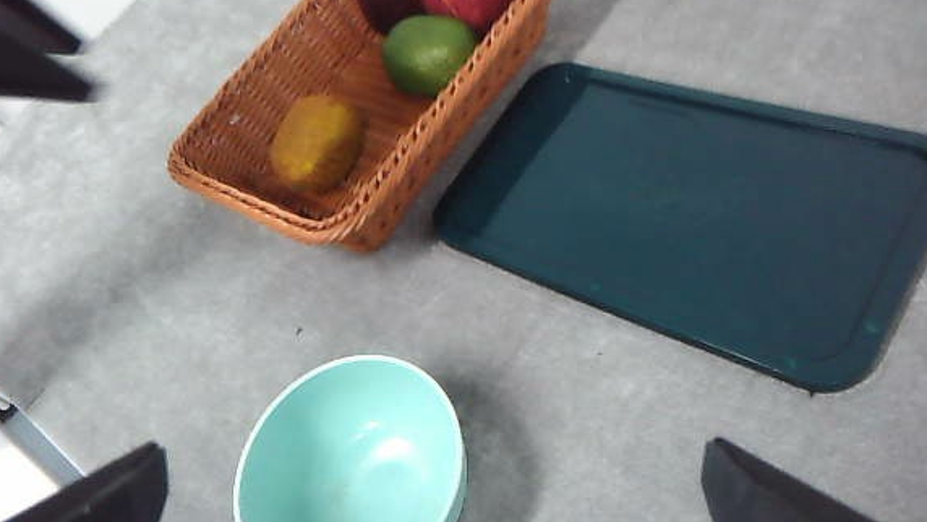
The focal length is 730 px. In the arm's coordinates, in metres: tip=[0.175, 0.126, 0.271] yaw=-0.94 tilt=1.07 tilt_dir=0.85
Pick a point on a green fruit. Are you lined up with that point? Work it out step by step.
Green fruit: at (425, 51)
Spot straight below the gripper: below the picture
Offset right in the picture ≈ -0.074 m
Offset up in the picture ≈ 0.381 m
Picture right, in the arm's axes = (cos(yaw), sin(yaw)) = (cos(-0.94), sin(-0.94)) = (0.590, -0.808)
Picture up, in the arm's axes = (-sin(yaw), cos(yaw)) = (0.808, 0.590)
Move = offset right × picture right + offset up × picture up = -0.074 × (0.590, -0.808) + 0.381 × (0.808, 0.590) = (0.264, 0.285) m
Target = tip + move = (0.175, 0.126) + (0.264, 0.285) = (0.439, 0.411) m
Distance to move = √(0.264² + 0.285²) = 0.388 m
Lined up (within 0.02 m)? 0.388 ≥ 0.02, so no
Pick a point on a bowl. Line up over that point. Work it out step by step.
Bowl: at (352, 475)
Spot straight below the gripper: below the picture
Offset right in the picture ≈ -0.141 m
Offset up in the picture ≈ 0.113 m
Picture right, in the arm's axes = (cos(yaw), sin(yaw)) = (cos(-0.94), sin(-0.94)) = (0.590, -0.808)
Picture up, in the arm's axes = (-sin(yaw), cos(yaw)) = (0.808, 0.590)
Move = offset right × picture right + offset up × picture up = -0.141 × (0.590, -0.808) + 0.113 × (0.808, 0.590) = (0.008, 0.181) m
Target = tip + move = (0.175, 0.126) + (0.008, 0.181) = (0.183, 0.307) m
Distance to move = √(0.008² + 0.181²) = 0.181 m
Lined up before the move (within 0.02 m)? 0.181 ≥ 0.02, so no
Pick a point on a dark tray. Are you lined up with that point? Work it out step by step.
Dark tray: at (697, 218)
Spot straight below the gripper: below the picture
Offset right in the picture ≈ 0.070 m
Offset up in the picture ≈ 0.240 m
Picture right, in the arm's axes = (cos(yaw), sin(yaw)) = (cos(-0.94), sin(-0.94)) = (0.590, -0.808)
Picture up, in the arm's axes = (-sin(yaw), cos(yaw)) = (0.808, 0.590)
Move = offset right × picture right + offset up × picture up = 0.070 × (0.590, -0.808) + 0.240 × (0.808, 0.590) = (0.235, 0.085) m
Target = tip + move = (0.175, 0.126) + (0.235, 0.085) = (0.410, 0.211) m
Distance to move = √(0.235² + 0.085²) = 0.250 m
Lined up (within 0.02 m)? 0.250 ≥ 0.02, so no
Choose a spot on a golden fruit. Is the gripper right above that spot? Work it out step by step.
Golden fruit: at (316, 143)
Spot straight below the gripper: below the picture
Offset right in the picture ≈ -0.155 m
Offset up in the picture ≈ 0.326 m
Picture right, in the arm's axes = (cos(yaw), sin(yaw)) = (cos(-0.94), sin(-0.94)) = (0.590, -0.808)
Picture up, in the arm's axes = (-sin(yaw), cos(yaw)) = (0.808, 0.590)
Move = offset right × picture right + offset up × picture up = -0.155 × (0.590, -0.808) + 0.326 × (0.808, 0.590) = (0.172, 0.318) m
Target = tip + move = (0.175, 0.126) + (0.172, 0.318) = (0.347, 0.444) m
Distance to move = √(0.172² + 0.318²) = 0.362 m
Lined up (within 0.02 m)? 0.362 ≥ 0.02, so no
